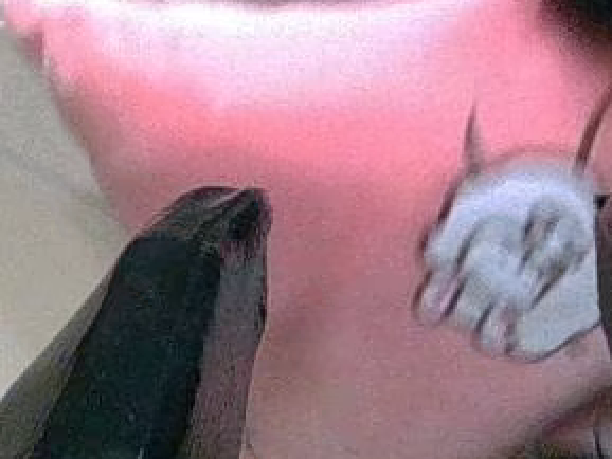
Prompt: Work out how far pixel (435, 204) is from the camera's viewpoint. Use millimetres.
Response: Roughly 320 mm from the viewpoint.

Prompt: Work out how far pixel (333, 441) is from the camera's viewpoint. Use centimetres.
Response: Around 42.0 cm.

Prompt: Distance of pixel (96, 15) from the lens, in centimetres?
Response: Pixel (96, 15) sits about 31.6 cm away.

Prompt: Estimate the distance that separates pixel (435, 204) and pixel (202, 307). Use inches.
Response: ~10.0 in

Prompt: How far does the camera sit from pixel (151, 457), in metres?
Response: Roughly 0.062 m.

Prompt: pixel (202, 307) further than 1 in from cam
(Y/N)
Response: Y

